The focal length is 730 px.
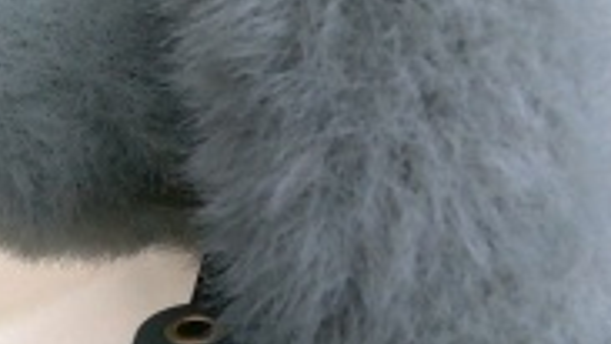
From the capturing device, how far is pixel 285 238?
0.07 meters

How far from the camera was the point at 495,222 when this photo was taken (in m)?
0.06

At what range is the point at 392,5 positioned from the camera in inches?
2.42

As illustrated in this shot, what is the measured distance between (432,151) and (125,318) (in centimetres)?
31.6

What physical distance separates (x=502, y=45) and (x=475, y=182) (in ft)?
0.04

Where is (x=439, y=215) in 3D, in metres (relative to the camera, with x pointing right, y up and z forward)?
(0.012, -0.004, 0.063)

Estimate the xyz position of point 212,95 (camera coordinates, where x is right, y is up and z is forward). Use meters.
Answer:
(-0.009, 0.007, 0.068)

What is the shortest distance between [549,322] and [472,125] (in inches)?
0.76

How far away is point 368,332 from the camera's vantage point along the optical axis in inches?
2.54

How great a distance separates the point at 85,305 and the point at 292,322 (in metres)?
0.31

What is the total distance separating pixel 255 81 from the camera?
2.56 inches

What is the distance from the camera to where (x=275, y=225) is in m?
0.07

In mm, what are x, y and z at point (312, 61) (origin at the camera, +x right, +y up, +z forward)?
(1, 10, 63)

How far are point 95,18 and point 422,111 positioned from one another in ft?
0.13

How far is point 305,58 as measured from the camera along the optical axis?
6.3 cm

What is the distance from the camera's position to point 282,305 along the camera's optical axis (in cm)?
6.8

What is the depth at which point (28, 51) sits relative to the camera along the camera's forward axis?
0.08 meters
